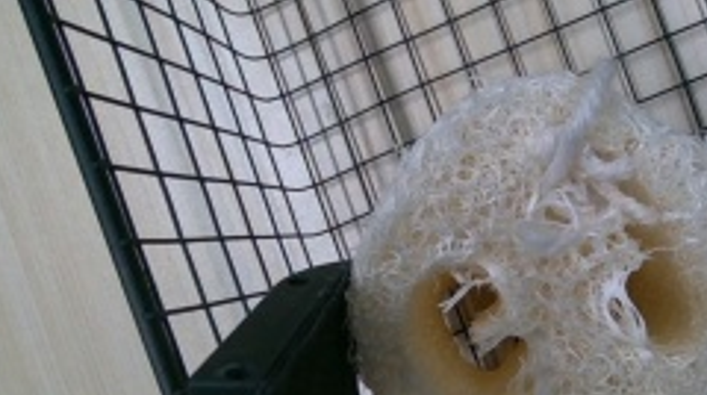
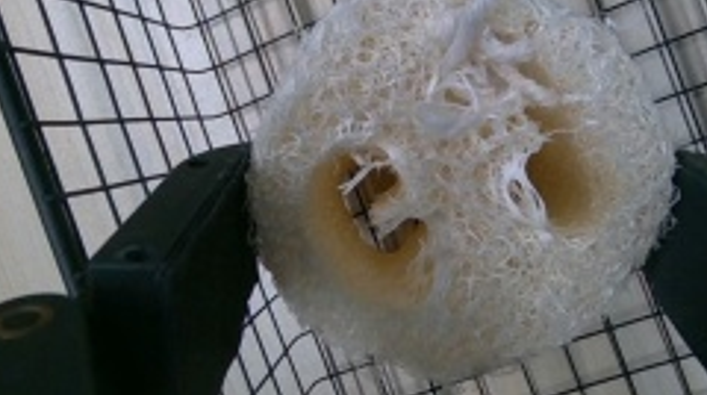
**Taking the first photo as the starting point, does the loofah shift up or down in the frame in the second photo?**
up

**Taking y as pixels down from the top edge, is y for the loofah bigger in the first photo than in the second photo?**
yes

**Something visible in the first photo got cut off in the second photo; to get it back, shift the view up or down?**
up

